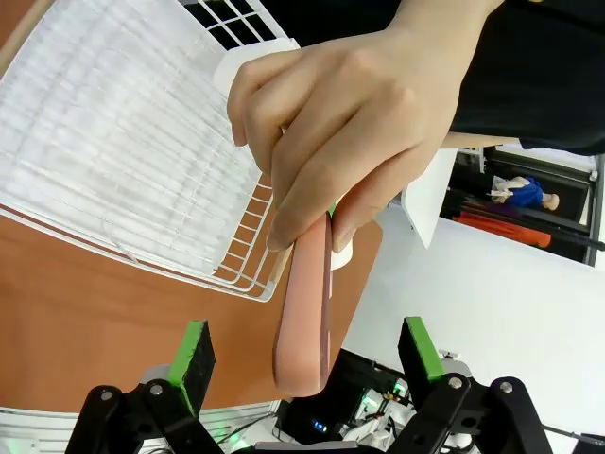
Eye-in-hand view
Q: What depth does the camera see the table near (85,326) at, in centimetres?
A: roughly 37.9 centimetres
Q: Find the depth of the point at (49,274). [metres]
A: roughly 0.329 metres
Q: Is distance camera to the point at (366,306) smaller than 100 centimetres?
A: no
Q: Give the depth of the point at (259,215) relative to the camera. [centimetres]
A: roughly 60.9 centimetres
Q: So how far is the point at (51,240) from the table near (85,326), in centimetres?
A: roughly 12.7 centimetres
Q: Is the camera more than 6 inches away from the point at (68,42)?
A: yes
